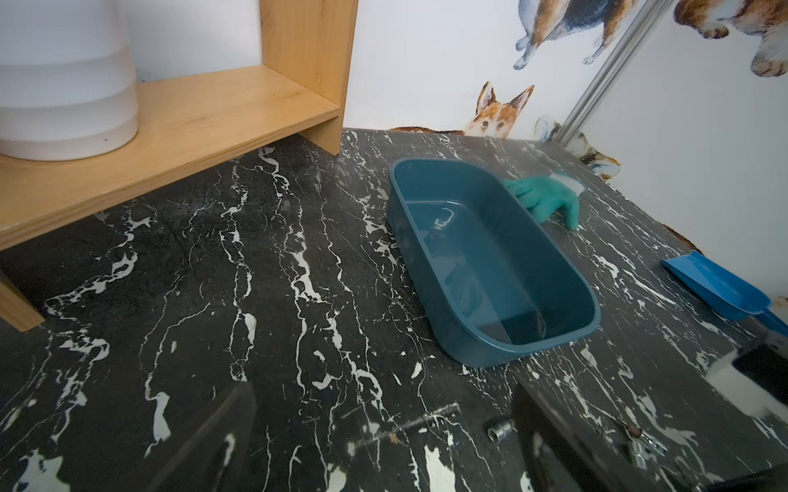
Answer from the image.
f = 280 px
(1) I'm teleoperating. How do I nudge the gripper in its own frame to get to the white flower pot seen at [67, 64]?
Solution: left: 195 mm, then up: 102 mm, then forward: 134 mm
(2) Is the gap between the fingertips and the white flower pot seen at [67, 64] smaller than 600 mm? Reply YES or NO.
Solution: YES
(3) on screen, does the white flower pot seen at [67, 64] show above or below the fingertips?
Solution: above
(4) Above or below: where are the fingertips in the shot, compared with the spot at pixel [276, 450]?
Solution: above
